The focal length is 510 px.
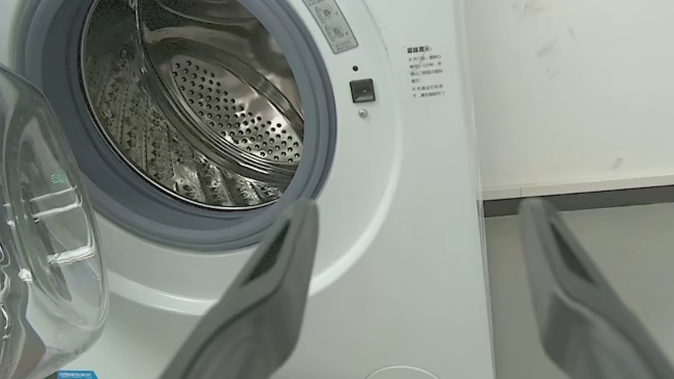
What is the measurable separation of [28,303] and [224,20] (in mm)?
599

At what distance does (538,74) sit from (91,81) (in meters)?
0.78

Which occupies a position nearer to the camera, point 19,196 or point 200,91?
point 19,196

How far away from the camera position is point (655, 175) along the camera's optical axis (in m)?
1.01

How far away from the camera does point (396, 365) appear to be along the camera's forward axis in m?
0.62

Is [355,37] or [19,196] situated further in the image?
[355,37]

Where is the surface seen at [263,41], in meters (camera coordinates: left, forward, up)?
(0.122, 0.882, 0.249)

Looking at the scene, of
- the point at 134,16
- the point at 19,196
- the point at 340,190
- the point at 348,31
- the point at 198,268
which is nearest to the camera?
the point at 19,196

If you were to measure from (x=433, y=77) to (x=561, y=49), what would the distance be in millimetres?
641

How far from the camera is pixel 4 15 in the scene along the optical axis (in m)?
0.55

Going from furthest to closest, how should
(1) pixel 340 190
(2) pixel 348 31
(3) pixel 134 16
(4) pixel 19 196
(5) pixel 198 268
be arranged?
(3) pixel 134 16 > (5) pixel 198 268 > (1) pixel 340 190 > (2) pixel 348 31 > (4) pixel 19 196

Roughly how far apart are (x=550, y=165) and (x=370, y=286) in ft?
2.20

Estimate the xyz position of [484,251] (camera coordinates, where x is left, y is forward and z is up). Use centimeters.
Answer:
(-15.9, 54.4, -6.7)

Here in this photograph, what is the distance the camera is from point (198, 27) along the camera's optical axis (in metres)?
0.88

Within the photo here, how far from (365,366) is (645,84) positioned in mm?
781

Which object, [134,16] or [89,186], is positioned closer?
[89,186]

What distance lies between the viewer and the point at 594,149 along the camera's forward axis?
3.364 ft

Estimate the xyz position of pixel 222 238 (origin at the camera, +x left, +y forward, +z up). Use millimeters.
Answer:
(130, 609, -56)

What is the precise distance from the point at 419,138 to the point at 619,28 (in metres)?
0.68

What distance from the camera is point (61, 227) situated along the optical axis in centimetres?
42.6

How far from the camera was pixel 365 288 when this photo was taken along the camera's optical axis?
575 mm

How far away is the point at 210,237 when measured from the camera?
61.2 centimetres

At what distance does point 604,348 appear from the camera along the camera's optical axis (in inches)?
2.75
